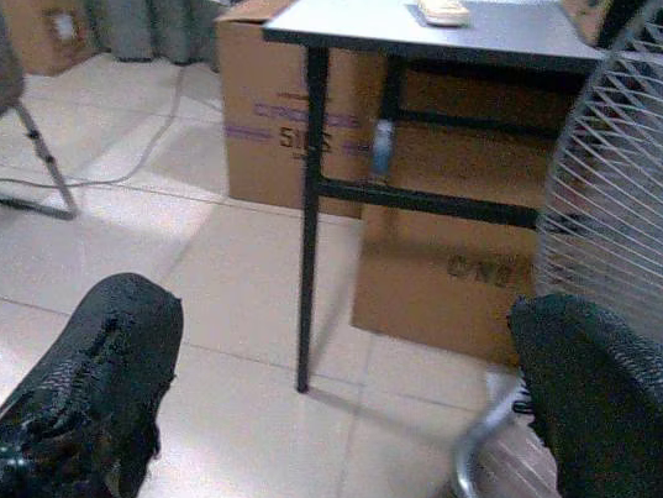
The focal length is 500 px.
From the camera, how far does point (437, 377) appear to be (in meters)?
1.010

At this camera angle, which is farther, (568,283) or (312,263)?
(312,263)

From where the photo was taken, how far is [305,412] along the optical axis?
93.9 centimetres

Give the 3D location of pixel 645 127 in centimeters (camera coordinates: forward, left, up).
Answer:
(30.4, -18.2, 7.0)

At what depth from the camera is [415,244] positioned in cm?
90.8

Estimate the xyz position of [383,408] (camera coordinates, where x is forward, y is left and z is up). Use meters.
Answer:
(0.953, -0.097, -0.302)

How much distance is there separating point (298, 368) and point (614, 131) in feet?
2.373

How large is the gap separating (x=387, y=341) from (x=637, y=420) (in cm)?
102.7

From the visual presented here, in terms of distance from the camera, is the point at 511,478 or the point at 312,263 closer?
the point at 511,478

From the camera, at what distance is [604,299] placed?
0.347 m

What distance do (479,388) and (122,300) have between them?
1.001 meters

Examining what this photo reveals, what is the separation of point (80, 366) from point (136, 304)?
18mm

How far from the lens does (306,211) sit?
761 mm

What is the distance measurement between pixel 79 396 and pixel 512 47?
1.839 ft

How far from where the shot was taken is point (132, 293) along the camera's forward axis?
8.5 centimetres

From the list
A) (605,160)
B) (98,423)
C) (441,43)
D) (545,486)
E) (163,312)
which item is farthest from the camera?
(441,43)

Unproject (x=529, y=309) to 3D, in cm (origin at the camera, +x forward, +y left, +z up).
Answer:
(9.6, -3.7, -1.1)

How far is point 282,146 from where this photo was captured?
52.44 inches

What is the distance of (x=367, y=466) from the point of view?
864 mm

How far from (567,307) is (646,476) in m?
0.027

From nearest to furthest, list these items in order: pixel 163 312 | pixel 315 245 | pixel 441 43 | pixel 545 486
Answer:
pixel 163 312
pixel 545 486
pixel 441 43
pixel 315 245

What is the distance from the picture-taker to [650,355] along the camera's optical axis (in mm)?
72

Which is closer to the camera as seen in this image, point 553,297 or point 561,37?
point 553,297
